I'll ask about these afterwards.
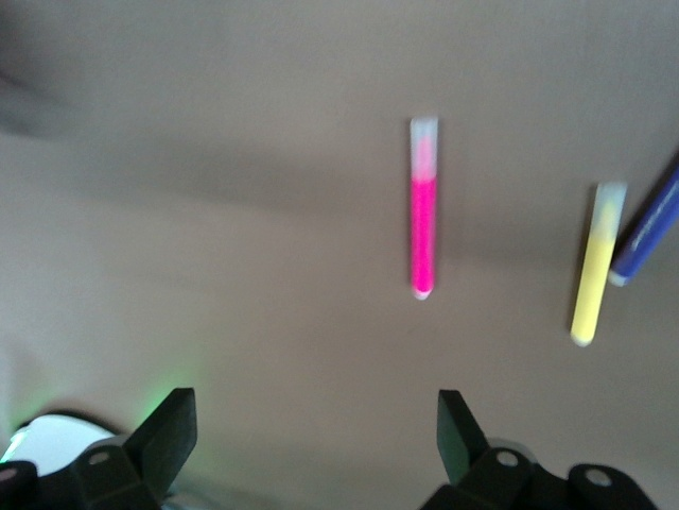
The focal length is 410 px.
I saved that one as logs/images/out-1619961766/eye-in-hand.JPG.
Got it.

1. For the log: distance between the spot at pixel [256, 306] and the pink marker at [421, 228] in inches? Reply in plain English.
I'd say 6.4 inches.
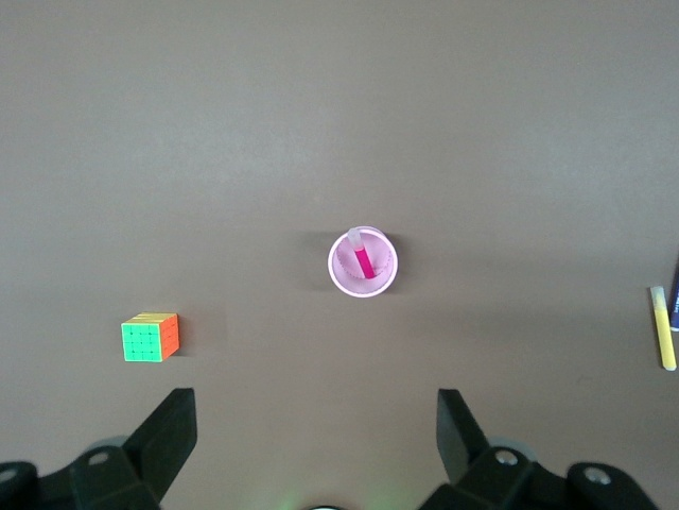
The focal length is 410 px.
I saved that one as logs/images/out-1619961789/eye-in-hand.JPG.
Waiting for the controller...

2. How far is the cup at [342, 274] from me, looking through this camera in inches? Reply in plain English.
23.0 inches.
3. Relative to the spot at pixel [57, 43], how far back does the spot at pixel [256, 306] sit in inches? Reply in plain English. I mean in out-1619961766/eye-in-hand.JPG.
4.3 inches behind.
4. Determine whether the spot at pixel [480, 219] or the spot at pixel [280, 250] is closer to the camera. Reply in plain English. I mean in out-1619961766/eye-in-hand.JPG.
The spot at pixel [480, 219], it seems.
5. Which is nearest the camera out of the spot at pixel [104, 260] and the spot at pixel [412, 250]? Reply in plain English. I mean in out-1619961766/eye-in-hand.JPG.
Closer: the spot at pixel [412, 250]
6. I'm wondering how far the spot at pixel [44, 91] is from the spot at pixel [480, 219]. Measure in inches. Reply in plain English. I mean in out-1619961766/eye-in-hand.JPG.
The distance is about 11.7 inches.
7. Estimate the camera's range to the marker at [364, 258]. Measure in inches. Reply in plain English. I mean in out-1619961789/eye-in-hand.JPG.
I'd say 22.1 inches.
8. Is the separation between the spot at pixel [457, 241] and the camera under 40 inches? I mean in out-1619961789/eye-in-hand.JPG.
yes
